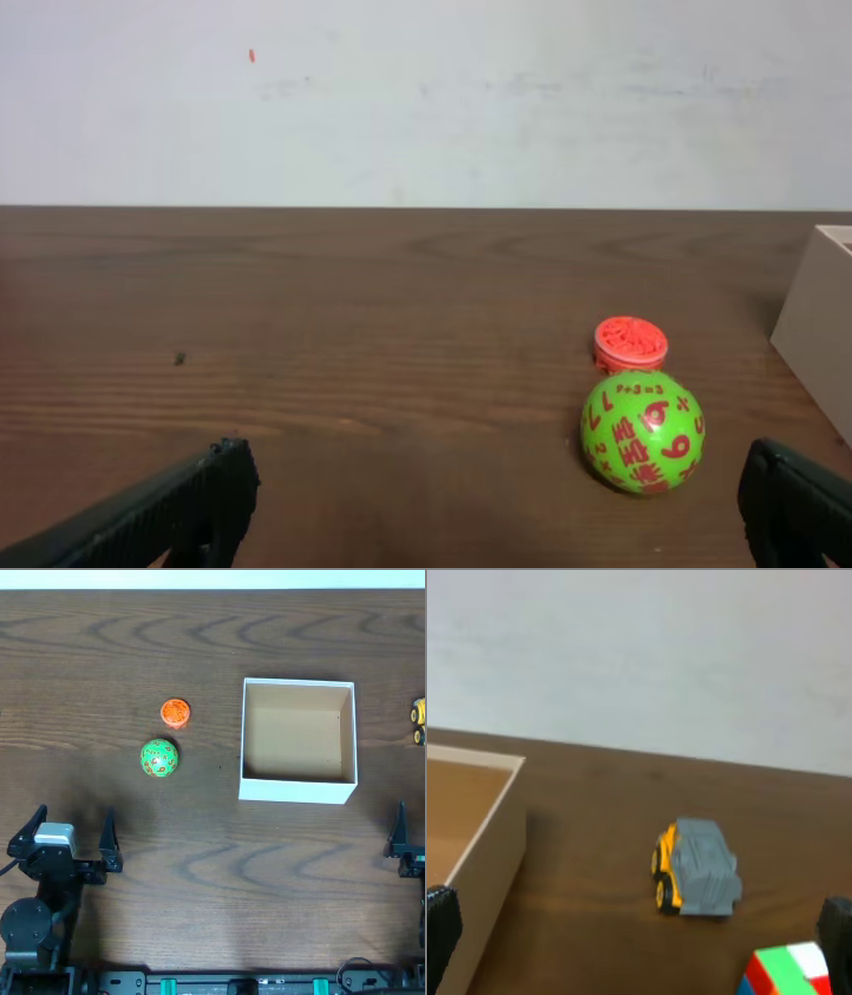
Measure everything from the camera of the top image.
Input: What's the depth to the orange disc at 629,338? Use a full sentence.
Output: As far as I can tell, the orange disc at 629,338 is 14.5 inches from the camera.
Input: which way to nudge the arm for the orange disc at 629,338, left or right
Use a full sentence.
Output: To grasp the orange disc at 629,338, the jaws have to slide right.
